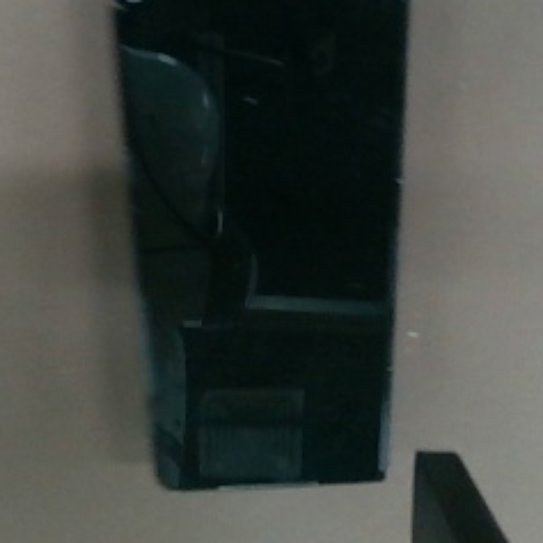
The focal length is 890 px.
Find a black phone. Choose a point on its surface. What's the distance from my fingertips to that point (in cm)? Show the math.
Where the fingertips would meet: pixel (160, 470), depth ~ 16.4 cm
Black phone: pixel (262, 76), depth ~ 21.7 cm
Ahead = object depth - fingertip depth = 21.7 - 16.4 = 5.3 cm
Right of the fingertips ~ 2.1 cm
Down from the fingertips ~ -7.7 cm
Distance = sqrt(ahead**2 + right**2 + down**2) = sqrt(5.3**2 + 2.1**2 + (-7.7)**2) = 9.6 cm
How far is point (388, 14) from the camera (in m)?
0.212
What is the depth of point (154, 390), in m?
0.254
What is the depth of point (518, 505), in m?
0.297
